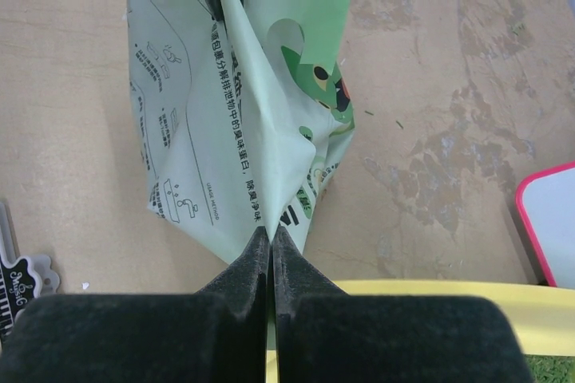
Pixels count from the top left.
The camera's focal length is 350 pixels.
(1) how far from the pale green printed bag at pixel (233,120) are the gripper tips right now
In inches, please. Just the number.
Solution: 2.2
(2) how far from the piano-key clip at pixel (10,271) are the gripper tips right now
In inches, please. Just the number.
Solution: 9.0
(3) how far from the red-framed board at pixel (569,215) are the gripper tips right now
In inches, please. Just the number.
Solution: 12.2
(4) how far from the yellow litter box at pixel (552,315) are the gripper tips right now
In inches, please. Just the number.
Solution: 7.7
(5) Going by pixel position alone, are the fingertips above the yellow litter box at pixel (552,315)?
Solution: yes
